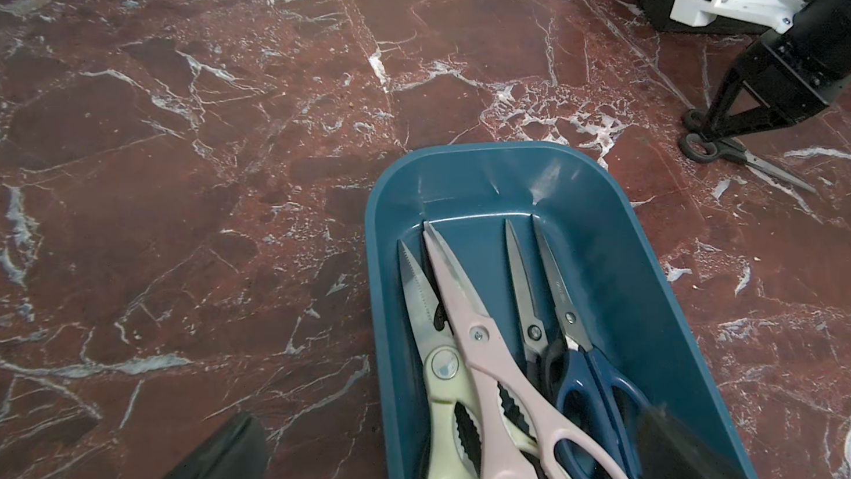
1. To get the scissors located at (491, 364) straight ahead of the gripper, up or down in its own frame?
down
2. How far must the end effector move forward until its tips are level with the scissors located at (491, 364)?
approximately 9.4 cm
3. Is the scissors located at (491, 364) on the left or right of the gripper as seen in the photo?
right
